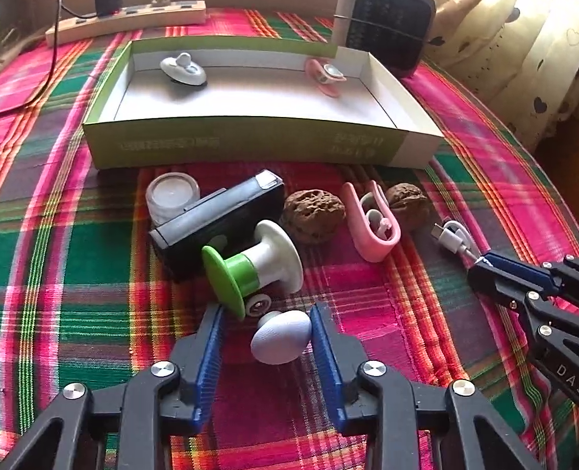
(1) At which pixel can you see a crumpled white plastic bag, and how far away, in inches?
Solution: No crumpled white plastic bag in view, so I can't say.
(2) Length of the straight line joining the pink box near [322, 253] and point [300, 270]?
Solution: There isn't a pink box in this view.
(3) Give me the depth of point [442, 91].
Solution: 14.3 in
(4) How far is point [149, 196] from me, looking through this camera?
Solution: 5.2 in
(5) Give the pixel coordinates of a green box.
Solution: [246, 141]
